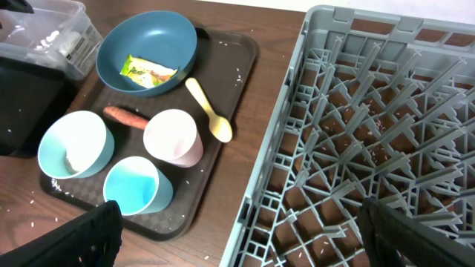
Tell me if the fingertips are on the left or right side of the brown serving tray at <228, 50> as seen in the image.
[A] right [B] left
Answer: [A] right
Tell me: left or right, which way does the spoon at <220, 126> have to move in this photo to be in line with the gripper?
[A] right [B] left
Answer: [A] right
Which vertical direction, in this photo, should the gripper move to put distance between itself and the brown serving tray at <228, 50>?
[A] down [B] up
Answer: [A] down
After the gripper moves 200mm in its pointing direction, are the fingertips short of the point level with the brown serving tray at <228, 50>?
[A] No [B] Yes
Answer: [B] Yes
